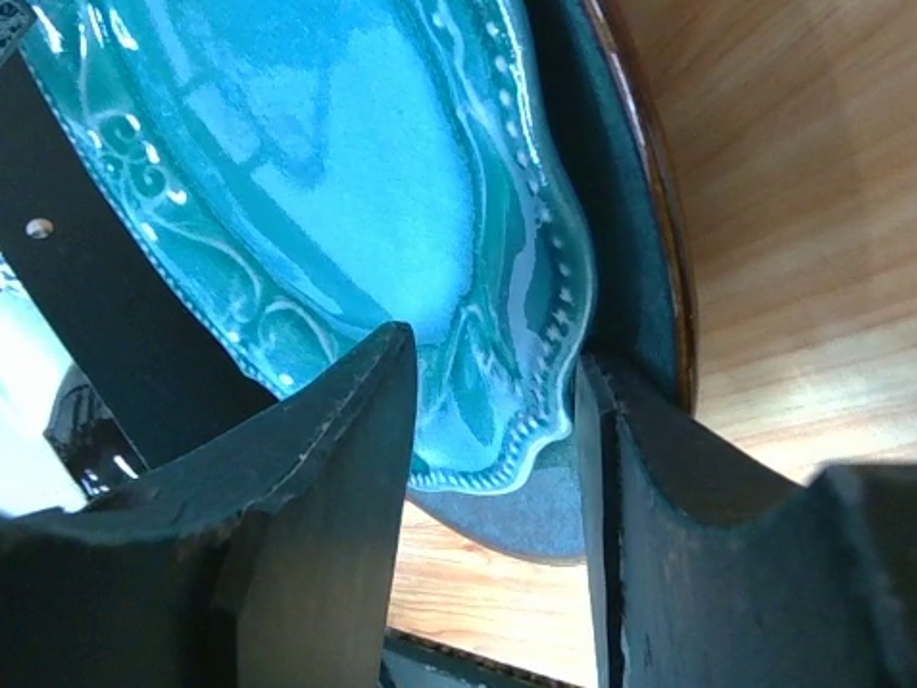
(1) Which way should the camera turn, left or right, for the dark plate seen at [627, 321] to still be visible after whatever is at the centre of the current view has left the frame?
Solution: Right
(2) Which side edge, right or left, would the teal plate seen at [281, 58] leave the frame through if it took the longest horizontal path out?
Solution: Right
